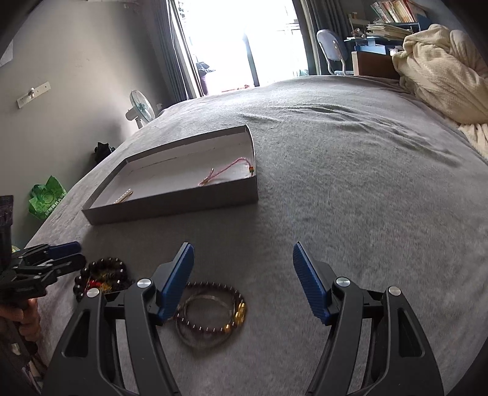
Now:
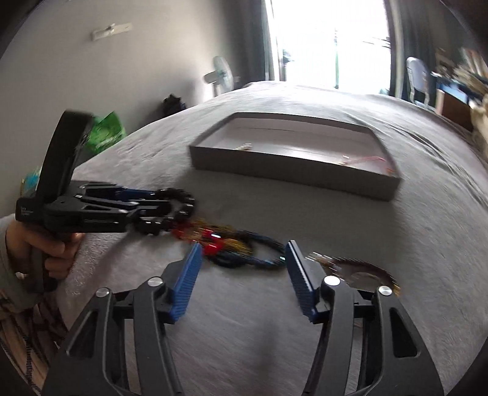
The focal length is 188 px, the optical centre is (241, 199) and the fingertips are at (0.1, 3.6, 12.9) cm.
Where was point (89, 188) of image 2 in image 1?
[26, 255]
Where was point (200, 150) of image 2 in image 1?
[91, 211]
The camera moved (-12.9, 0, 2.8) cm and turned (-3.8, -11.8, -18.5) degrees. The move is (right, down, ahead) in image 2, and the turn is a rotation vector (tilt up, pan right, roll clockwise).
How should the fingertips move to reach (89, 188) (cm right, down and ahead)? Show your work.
Same point in image 1: (26, 255)
Lens distortion: too large to triangulate
Depth ≈ 16.9 cm
Right of the camera ≈ -18.1 cm
Down from the camera ≈ -1.4 cm
From the fingertips = (right, down, depth) − fingertips = (-18.1, -1.4, 16.9) − (0.1, 3.6, 12.9) = (-18.2, -5.0, 4.0) cm
Between the fingers? no
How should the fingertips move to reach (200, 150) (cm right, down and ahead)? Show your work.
Same point in image 1: (91, 211)
Lens distortion: too large to triangulate
Depth ≈ 24.2 cm
Right of the camera ≈ -5.5 cm
Down from the camera ≈ -6.6 cm
From the fingertips = (right, down, depth) − fingertips = (-5.5, -6.6, 24.2) − (0.1, 3.6, 12.9) = (-5.6, -10.2, 11.3) cm
Between the fingers? no
